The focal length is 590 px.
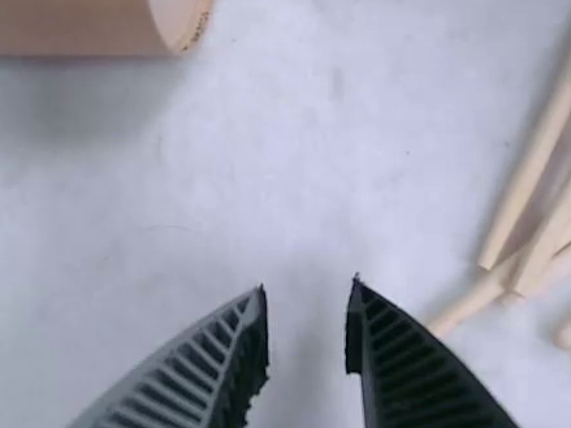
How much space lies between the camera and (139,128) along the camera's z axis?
17.3cm

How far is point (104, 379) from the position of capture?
16.5cm

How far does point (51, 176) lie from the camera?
0.178 metres

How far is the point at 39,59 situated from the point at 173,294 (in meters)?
0.086

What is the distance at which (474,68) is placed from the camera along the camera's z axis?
0.148 metres

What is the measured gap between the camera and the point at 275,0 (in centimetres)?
16.5

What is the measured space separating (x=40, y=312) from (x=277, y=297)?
0.071 metres

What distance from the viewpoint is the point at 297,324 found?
153 millimetres

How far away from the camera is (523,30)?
5.73 inches

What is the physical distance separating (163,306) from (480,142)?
95mm

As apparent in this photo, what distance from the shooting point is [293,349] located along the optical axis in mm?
152

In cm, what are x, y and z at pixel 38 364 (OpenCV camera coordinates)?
(-7.0, 4.3, 17.1)

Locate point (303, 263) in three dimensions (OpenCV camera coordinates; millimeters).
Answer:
(5, 13, 155)

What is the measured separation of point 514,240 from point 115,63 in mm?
124

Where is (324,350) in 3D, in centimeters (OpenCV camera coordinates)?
(1.0, 3.5, 15.0)

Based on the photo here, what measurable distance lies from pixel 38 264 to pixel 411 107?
0.115m

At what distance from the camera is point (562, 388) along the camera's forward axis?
0.136 meters
